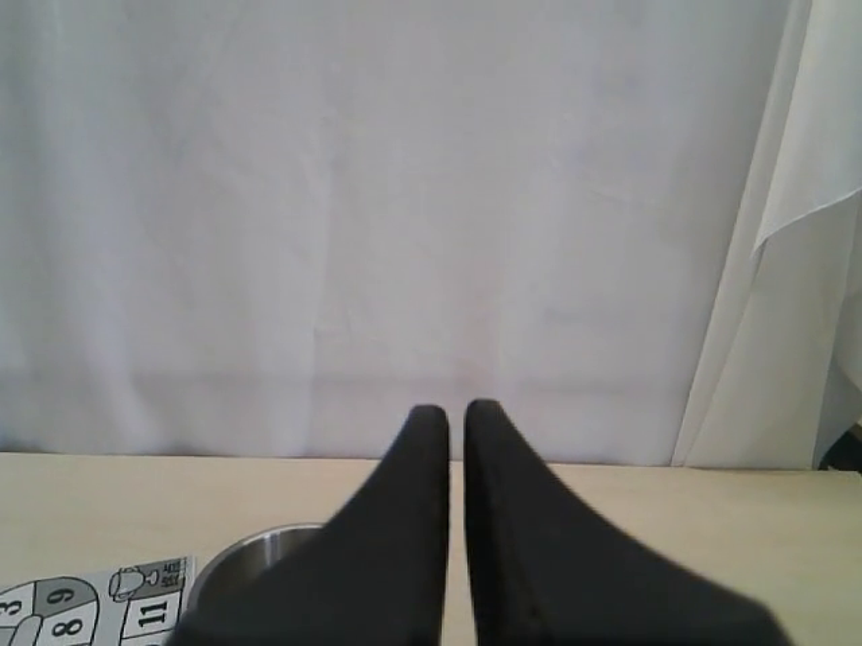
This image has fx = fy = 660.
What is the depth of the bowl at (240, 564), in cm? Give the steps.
Physical size ≈ 12.3 cm
Edge pixels: (189, 597), (298, 525)
Apparent size = sqrt((298 - 189)^2 + (597 - 525)^2) = 131 px
Distance = focal length * physical size / apparent size = 660 * 12.3 / 131 = 62.0 cm
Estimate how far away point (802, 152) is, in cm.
68.0
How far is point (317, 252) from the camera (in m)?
0.76
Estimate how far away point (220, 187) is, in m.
0.73
